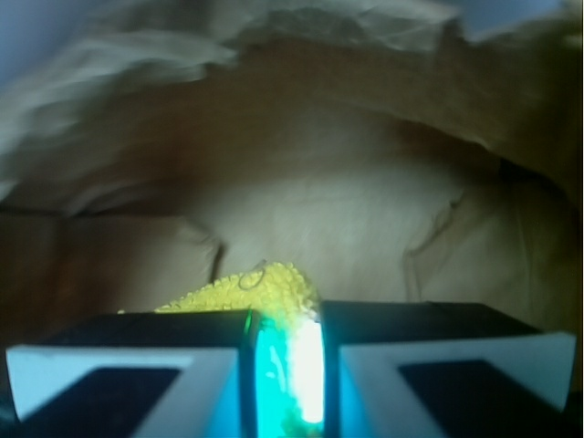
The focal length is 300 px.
1. depth of pixel (147, 162)
A rough figure will do.
6 inches
2. Of pixel (341, 253) and pixel (134, 48), which one is farther from the camera?
Pixel (341, 253)
3. Tell me which of pixel (516, 228) and pixel (88, 225) is more distant from the lens.
Pixel (88, 225)
4. Has pixel (425, 244) got more than 10 inches of space between it and the camera? (yes/no)
No
5. Guess how far pixel (59, 179) is from the lens. A rough figure will do.
5 inches
